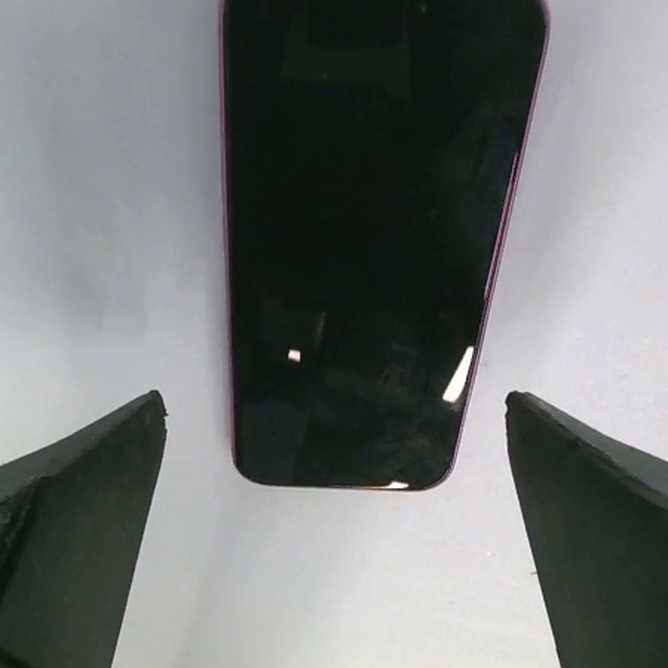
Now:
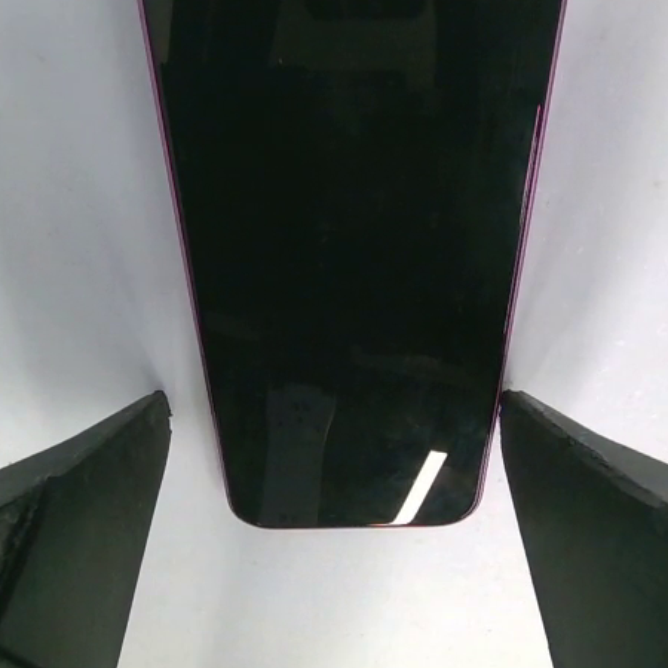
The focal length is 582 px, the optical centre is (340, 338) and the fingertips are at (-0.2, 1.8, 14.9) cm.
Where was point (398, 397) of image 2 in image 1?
[390, 366]
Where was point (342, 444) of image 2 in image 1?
[339, 406]
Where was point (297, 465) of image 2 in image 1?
[298, 424]
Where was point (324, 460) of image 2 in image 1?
[322, 420]
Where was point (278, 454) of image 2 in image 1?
[282, 413]
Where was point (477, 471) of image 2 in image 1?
[453, 441]
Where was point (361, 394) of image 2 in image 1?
[359, 362]
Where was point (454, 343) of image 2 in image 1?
[441, 322]
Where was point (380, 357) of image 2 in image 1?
[379, 329]
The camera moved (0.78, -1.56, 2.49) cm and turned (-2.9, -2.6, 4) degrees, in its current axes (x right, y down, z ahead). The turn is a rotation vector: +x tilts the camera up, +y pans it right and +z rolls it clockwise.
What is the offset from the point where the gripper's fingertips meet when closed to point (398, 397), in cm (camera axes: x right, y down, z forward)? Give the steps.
Match in image 1: (390, 366)
Lens distortion: small
Without the rotation = (390, 366) rotated by (2.9, 2.6, -4) degrees = (417, 332)
Parallax in y = 332 − 397 = -65 px
Pixels from centre = 332 − 338 = -6 px
Depth = (focal length × move down − pixels from centre × move ahead) / parallax = (582 × (-1.56) − (-6) × 2.49) / (-65) = (-907.92 − (-14.94)) / (-65) = -892.98 / (-65) = 13.7 cm
Right of the camera = (x − centre x) × depth / focal length = (398 − 340) × 13.7 / 582 = 1.4 cm
Down from the camera = (y − centre y) × depth / focal length = (397 − 338) × 13.7 / 582 = 1.4 cm
From the fingertips = (right, down, depth) − fingertips = (1.4, 1.4, 13.7) − (-0.2, 1.8, 14.9) = (1.6, -0.4, -1.2) cm
Would closing now pinch that exact spot? maybe
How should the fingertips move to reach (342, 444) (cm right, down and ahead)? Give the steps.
Match in image 1: (339, 406)
Lens distortion: small
Without the rotation = (339, 406) rotated by (2.9, 2.6, -4) degrees = (369, 375)
Parallax in y = 375 − 444 = -69 px
Pixels from centre = 375 − 338 = 37 px
Depth = (focal length × move down − pixels from centre × move ahead) / parallax = (582 × (-1.56) − 37 × 2.49) / (-69) = (-907.92 − 92.13) / (-69) = -1000.05 / (-69) = 14.5 cm
Right of the camera = (x − centre x) × depth / focal length = (342 − 340) × 14.5 / 582 = 0.0 cm
Down from the camera = (y − centre y) × depth / focal length = (444 − 338) × 14.5 / 582 = 2.6 cm
From the fingertips = (right, down, depth) − fingertips = (0.0, 2.6, 14.5) − (-0.2, 1.8, 14.9) = (0.2, 0.8, -0.4) cm
Would closing now pinch that exact spot? yes
